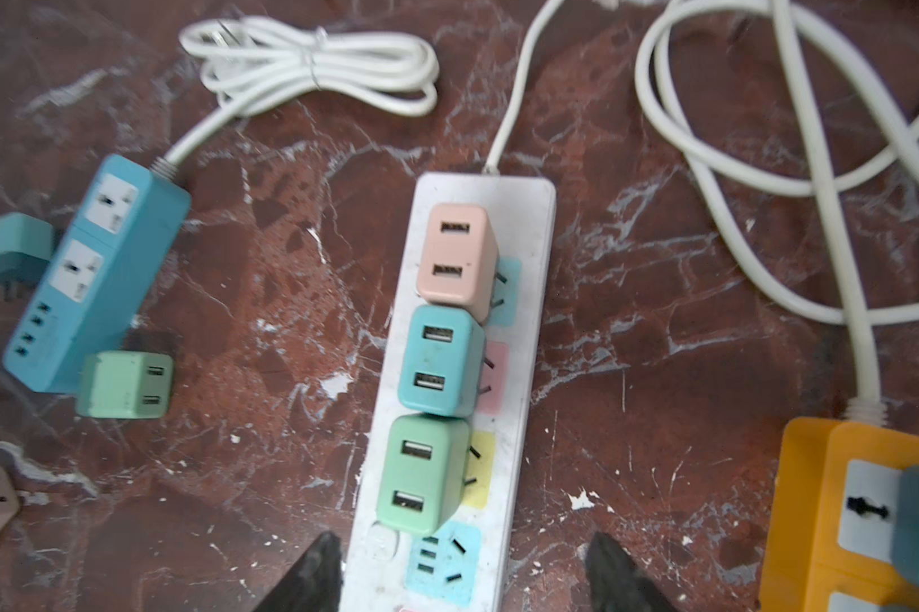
(1) Does the white power strip seen at (536, 238) need to move down or up in the image so that it reaches the orange power strip seen at (811, 519)? Return JSON.
Solution: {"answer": "down"}
(2) one word, left or right: which side of the white power strip seen at (536, 238) is the orange power strip seen at (811, 519) on in the picture? Return JSON.
Solution: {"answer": "right"}
